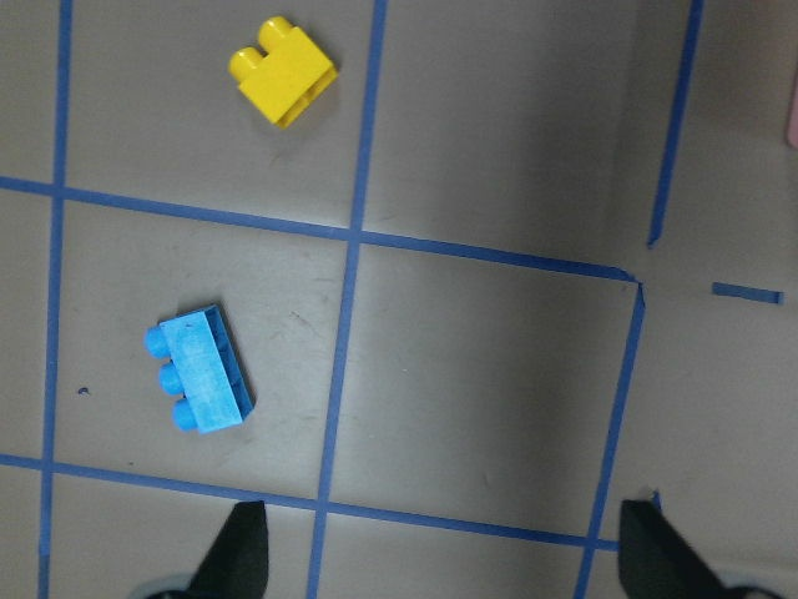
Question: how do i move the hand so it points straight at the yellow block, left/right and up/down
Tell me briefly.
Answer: 10 cm to the left and 19 cm up.

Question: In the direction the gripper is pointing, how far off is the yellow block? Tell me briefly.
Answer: Roughly 28 cm.

